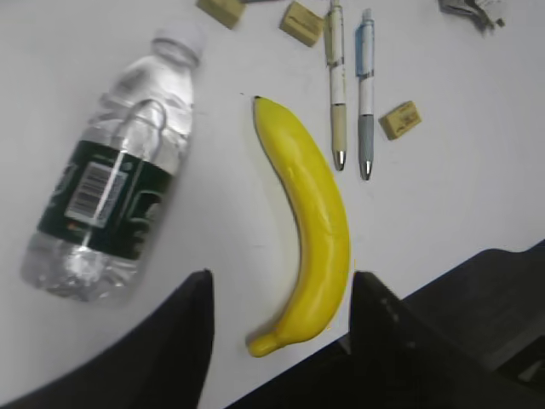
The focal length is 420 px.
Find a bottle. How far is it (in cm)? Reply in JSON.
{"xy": [86, 246], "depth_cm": 21.6}
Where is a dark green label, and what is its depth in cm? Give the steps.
Location: (105, 204)
Endpoints: (58, 182), (152, 220)
Size in the image = √((152 − 58)² + (220 − 182)²) = 101 px
True size ≈ 5.4 cm
Depth = focal length × true size / size in the image = 420 × 5.4 / 101 = 22.5 cm
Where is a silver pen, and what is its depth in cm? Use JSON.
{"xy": [366, 30], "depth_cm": 35.1}
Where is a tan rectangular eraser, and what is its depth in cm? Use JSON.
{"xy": [300, 23], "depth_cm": 32.2}
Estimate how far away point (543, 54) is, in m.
0.438
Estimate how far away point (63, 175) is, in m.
0.233
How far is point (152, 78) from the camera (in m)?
0.255
